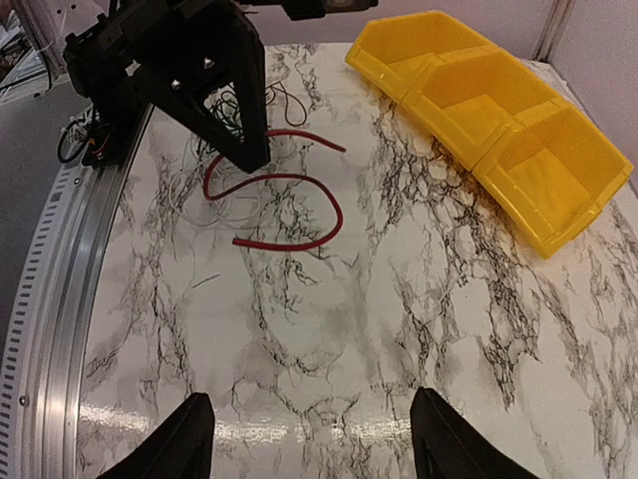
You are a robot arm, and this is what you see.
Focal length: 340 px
Is the yellow bin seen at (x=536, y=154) to your left, gripper-wise? Format: JSON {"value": false}
As seen by the hand camera, should the hand move up or down to line up on the yellow bin? Format: JSON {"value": "up"}
Advance the TCP 60 cm along its approach direction: would it remain short of the yellow bin? Format: JSON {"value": false}
